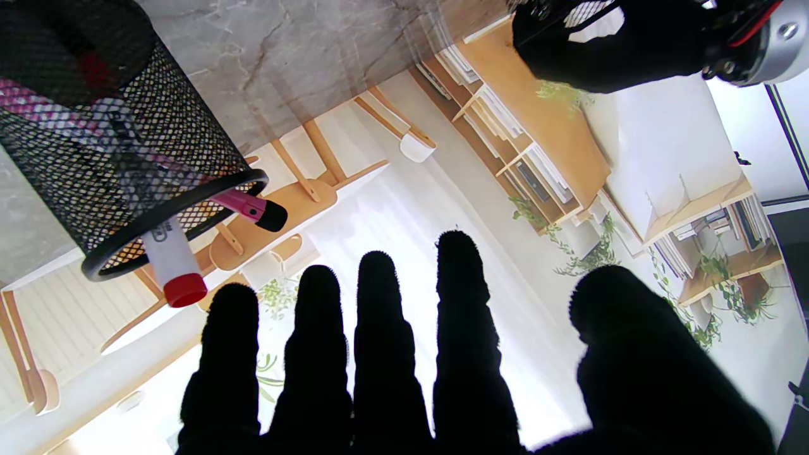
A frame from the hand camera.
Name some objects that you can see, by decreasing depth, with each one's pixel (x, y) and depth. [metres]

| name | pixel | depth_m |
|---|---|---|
| wooden bookshelf | [745, 263] | 0.795 |
| green potted plant | [753, 310] | 0.777 |
| wooden bookshelf | [727, 194] | 0.768 |
| wooden bookshelf | [565, 136] | 0.607 |
| white book | [533, 153] | 0.570 |
| wooden chair | [414, 143] | 0.523 |
| wooden chair | [304, 200] | 0.459 |
| wooden chair | [40, 387] | 0.372 |
| white marker with red cap | [176, 269] | 0.125 |

